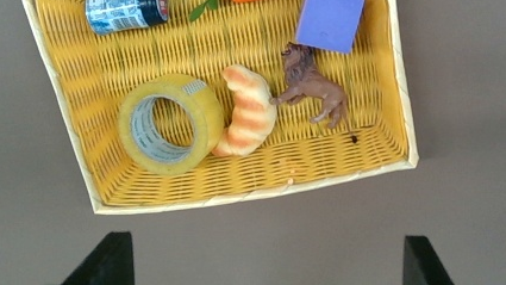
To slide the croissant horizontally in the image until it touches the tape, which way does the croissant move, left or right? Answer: left
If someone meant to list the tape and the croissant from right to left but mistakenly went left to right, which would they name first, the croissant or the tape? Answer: the tape
